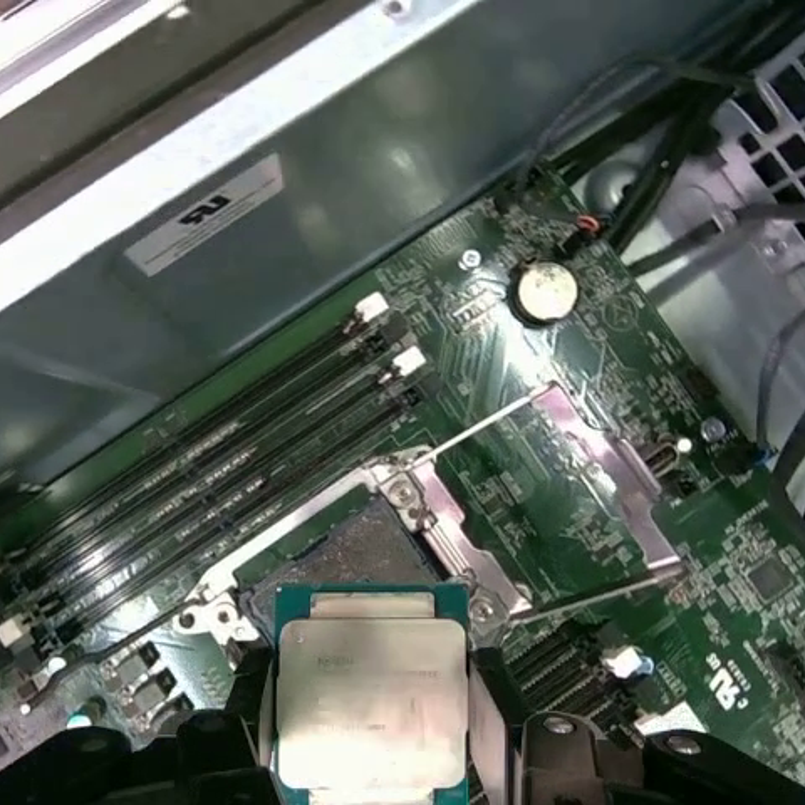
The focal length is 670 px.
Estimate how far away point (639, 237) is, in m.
0.25
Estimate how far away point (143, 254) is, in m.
0.11
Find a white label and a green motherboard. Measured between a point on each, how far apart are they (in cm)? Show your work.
White label: at (255, 185), depth ≈ 11.6 cm
Green motherboard: at (747, 641), depth ≈ 22.2 cm
Gap across the image ≈ 19.3 cm
Depth gap = 22.2 − 11.6 = 10.6 cm
Total distance = √(gap across the image² + depth gap²) = √(19.3² + 10.6²) = 22.0 cm
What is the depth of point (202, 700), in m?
0.22
